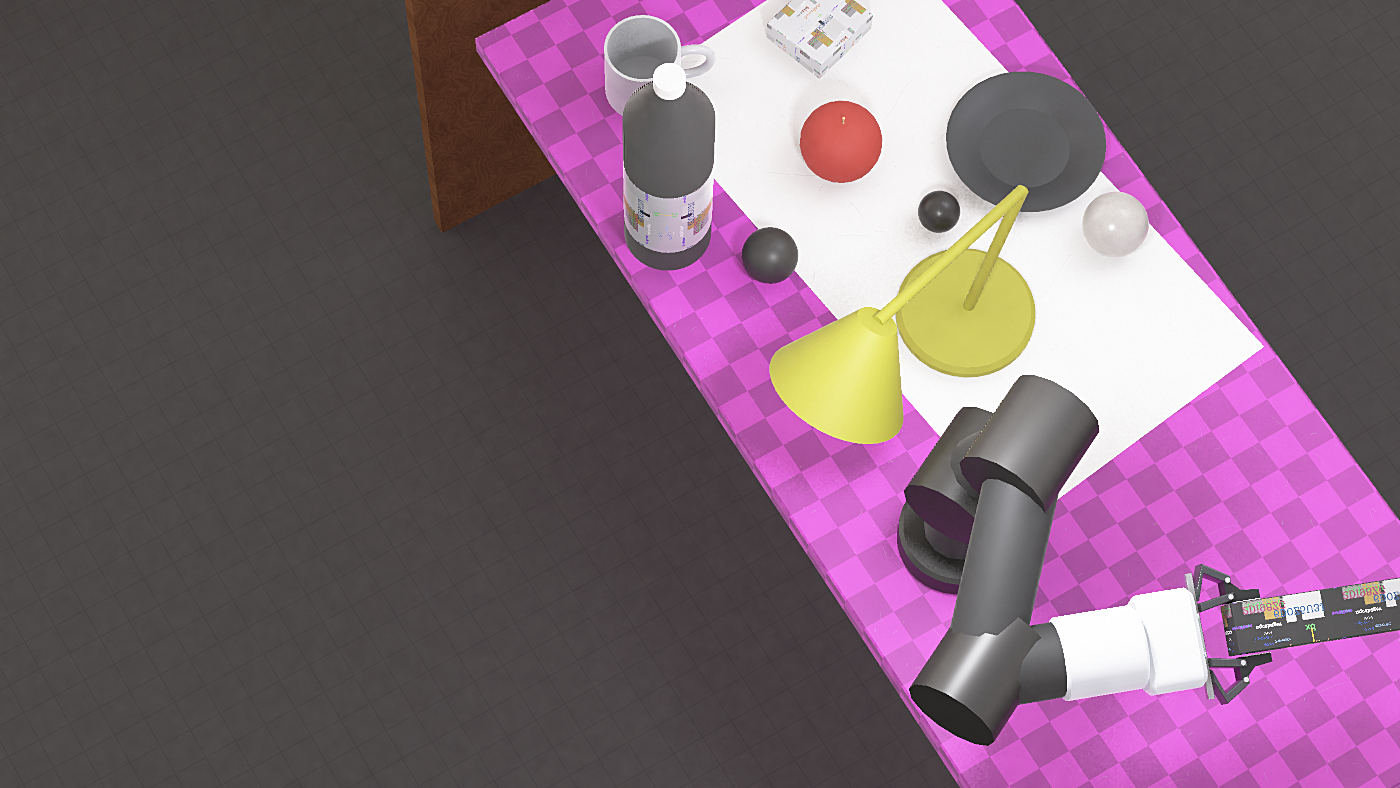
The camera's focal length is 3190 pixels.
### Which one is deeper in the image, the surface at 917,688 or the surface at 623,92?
surface at 623,92

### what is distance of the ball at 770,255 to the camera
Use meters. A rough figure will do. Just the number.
3.1

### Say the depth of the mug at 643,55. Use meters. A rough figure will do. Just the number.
3.3

